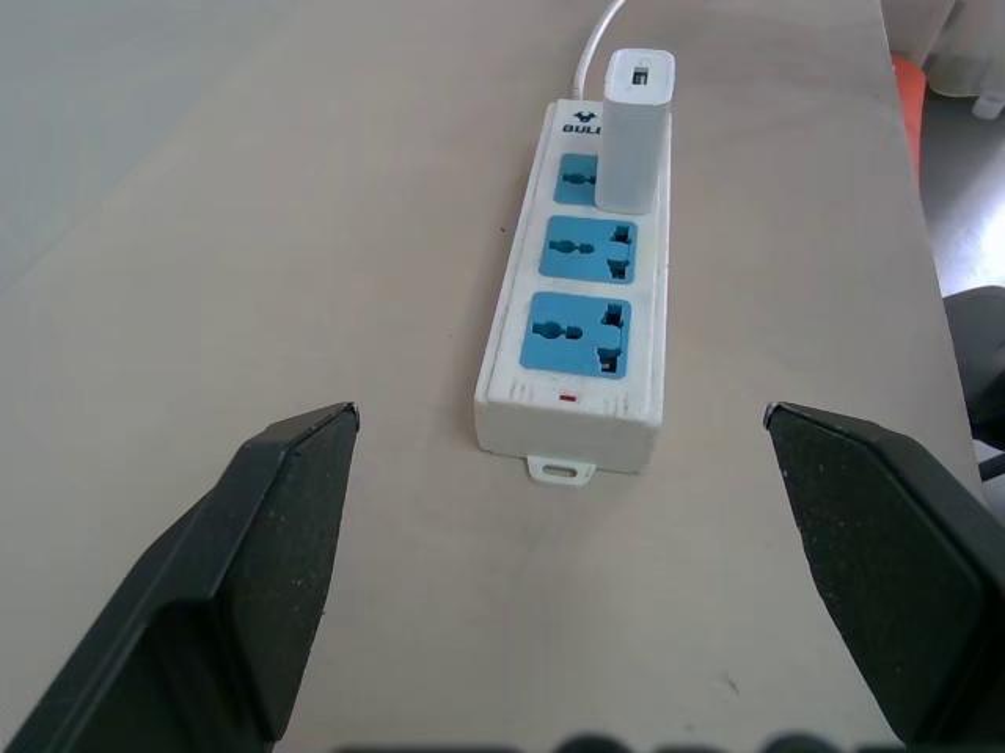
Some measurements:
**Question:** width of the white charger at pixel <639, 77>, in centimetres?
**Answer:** 2.0 cm.

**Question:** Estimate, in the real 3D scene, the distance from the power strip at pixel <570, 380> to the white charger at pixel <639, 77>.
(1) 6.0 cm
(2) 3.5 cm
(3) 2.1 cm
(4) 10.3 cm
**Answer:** 4

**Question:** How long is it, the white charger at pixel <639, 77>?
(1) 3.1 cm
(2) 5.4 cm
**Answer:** 2

